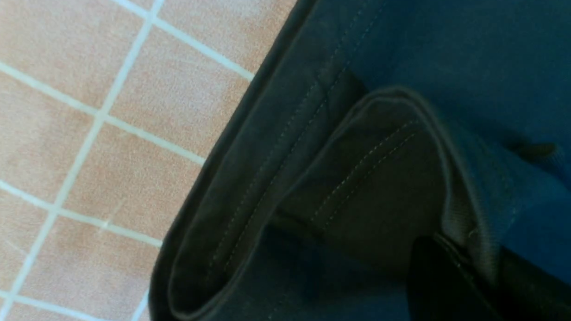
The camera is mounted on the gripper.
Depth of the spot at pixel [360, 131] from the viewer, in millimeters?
162

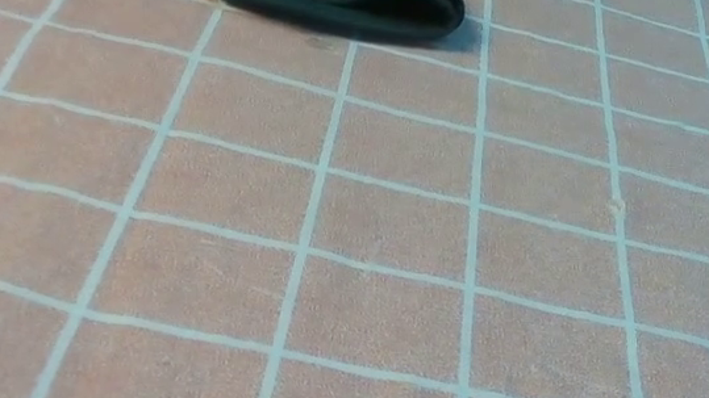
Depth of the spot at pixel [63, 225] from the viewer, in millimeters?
321

